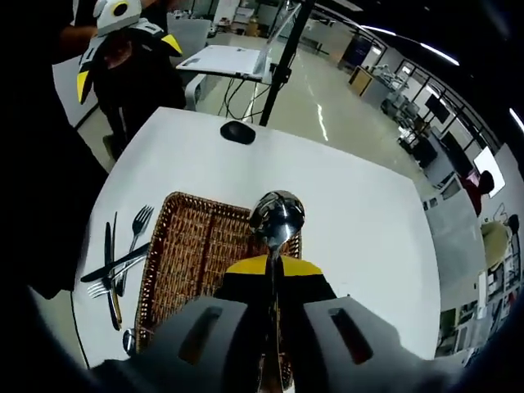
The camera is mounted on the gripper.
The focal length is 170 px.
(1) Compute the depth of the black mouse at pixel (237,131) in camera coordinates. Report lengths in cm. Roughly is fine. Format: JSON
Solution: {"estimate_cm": 45}
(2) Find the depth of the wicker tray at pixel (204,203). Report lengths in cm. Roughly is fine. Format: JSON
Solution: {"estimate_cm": 30}
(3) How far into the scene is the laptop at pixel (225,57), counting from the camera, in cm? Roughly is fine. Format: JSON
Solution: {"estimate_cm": 47}
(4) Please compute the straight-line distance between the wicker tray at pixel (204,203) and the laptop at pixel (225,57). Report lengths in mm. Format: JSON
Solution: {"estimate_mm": 504}
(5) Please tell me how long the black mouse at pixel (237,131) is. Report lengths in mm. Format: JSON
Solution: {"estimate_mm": 100}
